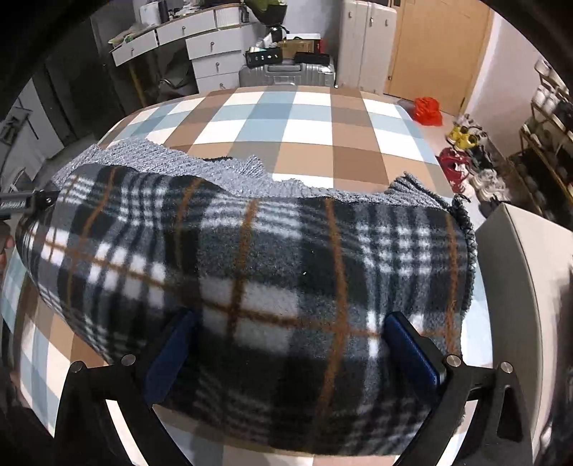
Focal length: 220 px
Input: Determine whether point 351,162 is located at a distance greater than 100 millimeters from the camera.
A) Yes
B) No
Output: A
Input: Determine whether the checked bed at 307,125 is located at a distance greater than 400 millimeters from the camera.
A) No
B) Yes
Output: A
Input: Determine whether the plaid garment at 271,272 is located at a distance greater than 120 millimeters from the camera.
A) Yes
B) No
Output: B
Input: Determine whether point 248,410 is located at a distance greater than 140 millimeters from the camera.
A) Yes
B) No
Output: B
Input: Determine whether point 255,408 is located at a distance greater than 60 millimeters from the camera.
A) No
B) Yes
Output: B
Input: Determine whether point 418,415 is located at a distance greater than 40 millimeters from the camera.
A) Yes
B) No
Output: A
